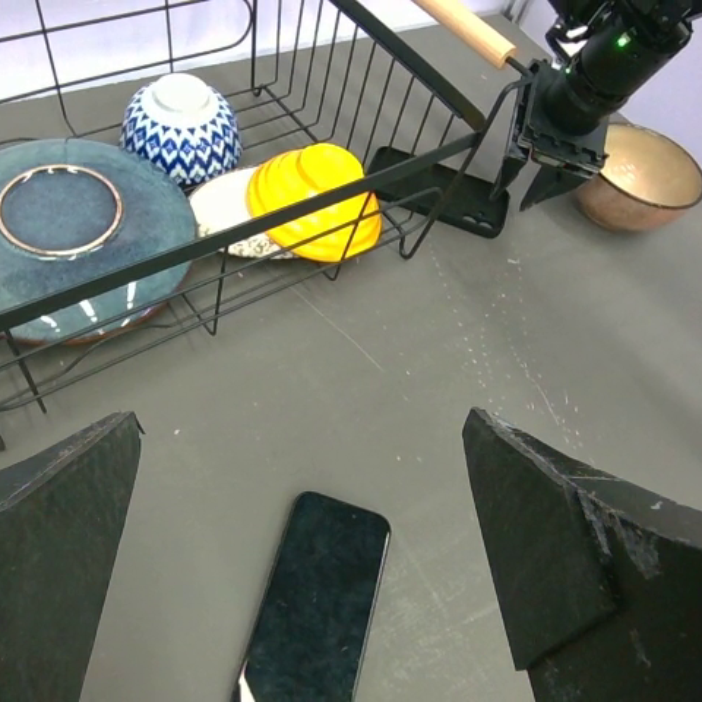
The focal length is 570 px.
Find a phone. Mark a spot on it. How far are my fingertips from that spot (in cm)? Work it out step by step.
Where the fingertips would meet: pixel (299, 425), depth ~ 14.9 cm
Phone: pixel (315, 613), depth ~ 36.4 cm
Ahead = object depth - fingertip depth = 36.4 - 14.9 = 21.5 cm
Right of the fingertips ~ 1.2 cm
Down from the fingertips ~ 14.8 cm
Straight-line distance = sqrt(ahead**2 + right**2 + down**2) = sqrt(21.5**2 + 1.2**2 + 14.8**2) = 26.1 cm
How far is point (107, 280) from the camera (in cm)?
31.1
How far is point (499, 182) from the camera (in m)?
0.556
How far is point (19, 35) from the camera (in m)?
0.522
